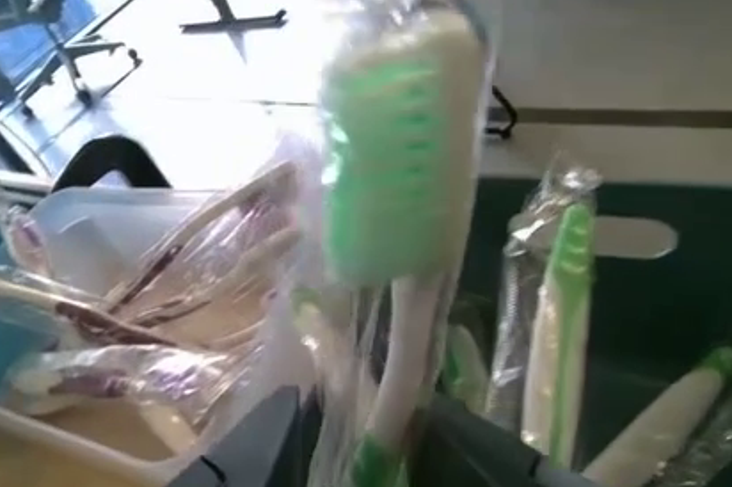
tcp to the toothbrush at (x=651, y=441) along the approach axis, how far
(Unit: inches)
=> 1.6 inches.
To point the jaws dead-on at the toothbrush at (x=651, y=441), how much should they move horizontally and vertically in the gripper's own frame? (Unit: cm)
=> Right 8.5 centimetres, then down 3.6 centimetres.
